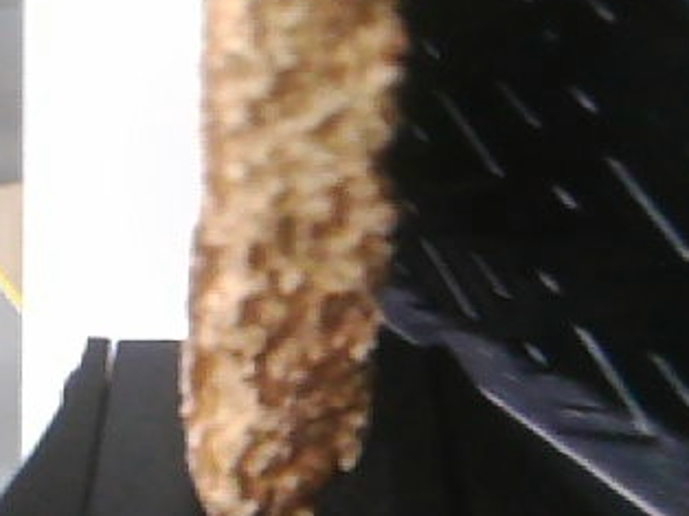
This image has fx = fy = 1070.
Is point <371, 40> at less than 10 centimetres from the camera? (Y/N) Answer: Y
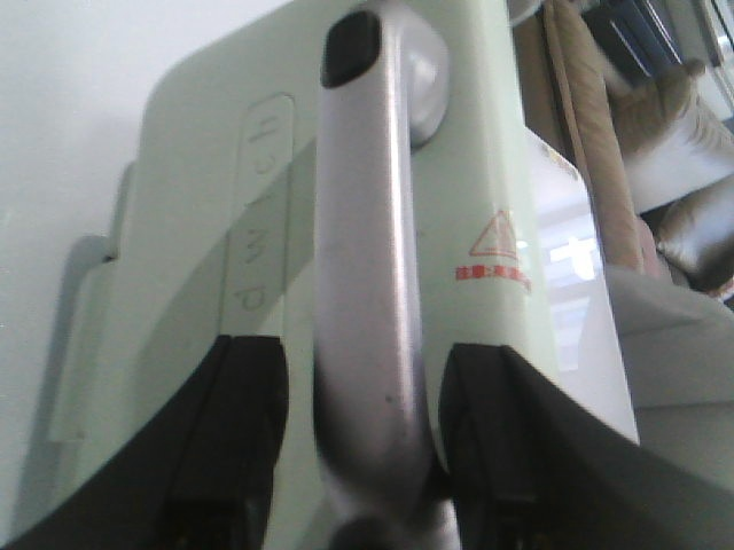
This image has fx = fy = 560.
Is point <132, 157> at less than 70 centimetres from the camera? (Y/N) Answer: Y
